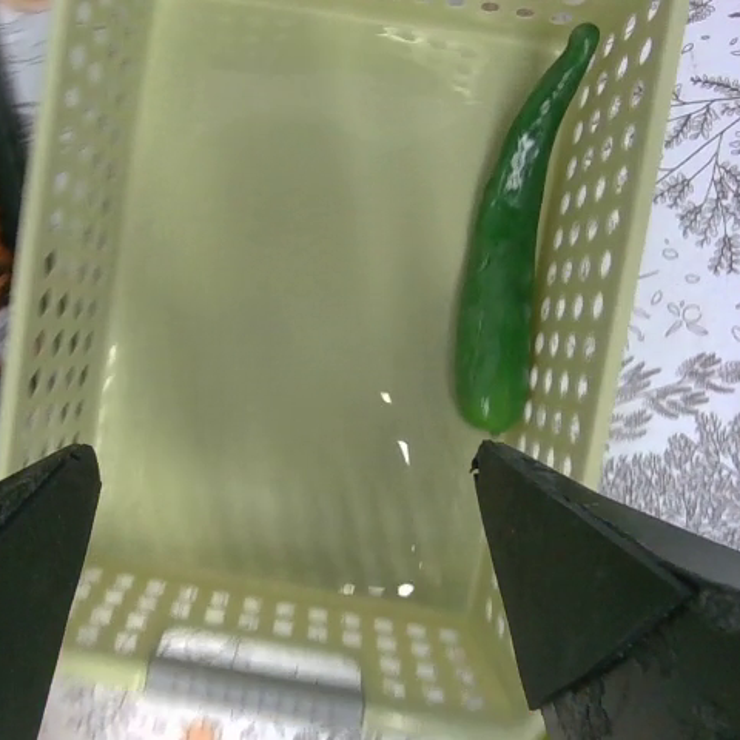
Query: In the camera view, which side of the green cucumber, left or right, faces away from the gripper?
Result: Right
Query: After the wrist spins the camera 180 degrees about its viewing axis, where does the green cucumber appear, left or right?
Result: Left
